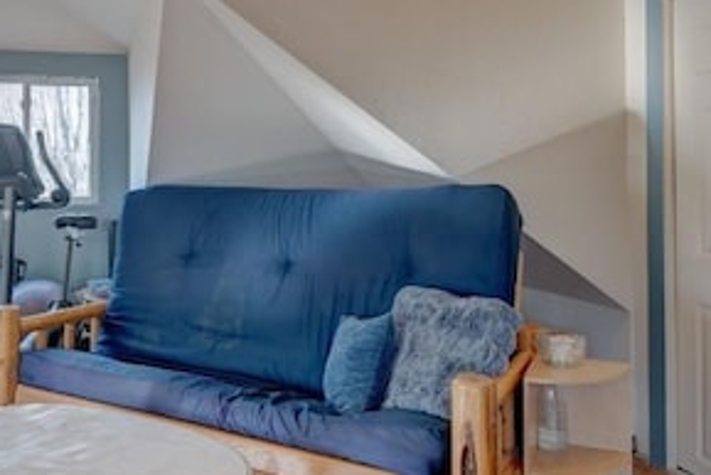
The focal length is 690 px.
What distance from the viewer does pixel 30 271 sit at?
165 inches

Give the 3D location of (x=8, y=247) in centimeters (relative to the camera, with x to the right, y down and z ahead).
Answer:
(-168, 4, 325)

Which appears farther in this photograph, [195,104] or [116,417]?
[195,104]

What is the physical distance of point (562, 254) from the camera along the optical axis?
2.80 m

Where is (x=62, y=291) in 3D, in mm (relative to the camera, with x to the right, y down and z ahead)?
(-1735, 307, 4017)

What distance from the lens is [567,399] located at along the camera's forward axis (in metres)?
2.34

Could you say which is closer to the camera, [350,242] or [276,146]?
[350,242]

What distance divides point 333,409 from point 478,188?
2.89 ft

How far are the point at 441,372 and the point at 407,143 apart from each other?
952mm

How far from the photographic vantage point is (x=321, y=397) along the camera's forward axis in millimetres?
2468

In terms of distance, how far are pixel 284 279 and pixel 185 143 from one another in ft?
3.81

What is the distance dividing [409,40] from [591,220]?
1.00 meters

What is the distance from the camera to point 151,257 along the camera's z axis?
2.90 meters

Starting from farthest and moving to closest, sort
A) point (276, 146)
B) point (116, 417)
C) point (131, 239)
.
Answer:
point (276, 146)
point (131, 239)
point (116, 417)

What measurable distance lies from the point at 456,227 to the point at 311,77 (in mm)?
797

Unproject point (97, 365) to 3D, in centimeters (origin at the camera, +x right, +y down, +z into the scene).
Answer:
(-94, 45, 251)

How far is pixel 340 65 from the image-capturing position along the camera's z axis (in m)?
2.50

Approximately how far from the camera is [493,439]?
1.85 meters

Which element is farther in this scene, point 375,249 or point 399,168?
point 399,168

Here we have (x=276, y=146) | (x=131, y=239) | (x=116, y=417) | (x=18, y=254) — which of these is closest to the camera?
(x=116, y=417)

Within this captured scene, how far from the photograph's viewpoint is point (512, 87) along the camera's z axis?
262 cm

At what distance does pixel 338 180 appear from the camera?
12.8 ft

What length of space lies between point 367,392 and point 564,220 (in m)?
1.09
